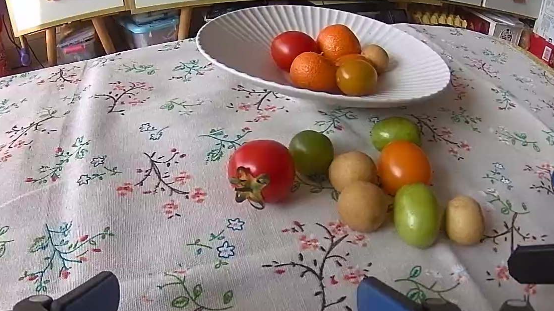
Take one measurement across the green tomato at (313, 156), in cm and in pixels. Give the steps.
Physical size ~ 2.7 cm
Edges: (304, 130), (319, 173)
Size in the image = sqrt((319 - 304)**2 + (173 - 130)**2) = 46 px
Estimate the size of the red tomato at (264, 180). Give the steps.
Physical size ~ 3.5 cm
Edges: (251, 141), (272, 202)
Size in the image = sqrt((272 - 251)**2 + (202 - 141)**2) = 65 px
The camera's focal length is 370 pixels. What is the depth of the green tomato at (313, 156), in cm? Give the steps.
Depth = focal length * physical size / size in the image = 370 * 2.7 / 46 = 21.7 cm
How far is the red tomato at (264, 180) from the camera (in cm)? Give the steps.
Depth = focal length * physical size / size in the image = 370 * 3.5 / 65 = 19.9 cm
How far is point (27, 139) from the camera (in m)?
0.254
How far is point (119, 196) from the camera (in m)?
0.211
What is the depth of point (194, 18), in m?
1.128
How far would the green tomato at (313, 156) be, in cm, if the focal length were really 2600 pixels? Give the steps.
Depth = focal length * physical size / size in the image = 2600 * 2.7 / 46 = 152.6 cm
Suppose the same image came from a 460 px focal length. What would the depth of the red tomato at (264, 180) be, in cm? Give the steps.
Depth = focal length * physical size / size in the image = 460 * 3.5 / 65 = 24.8 cm
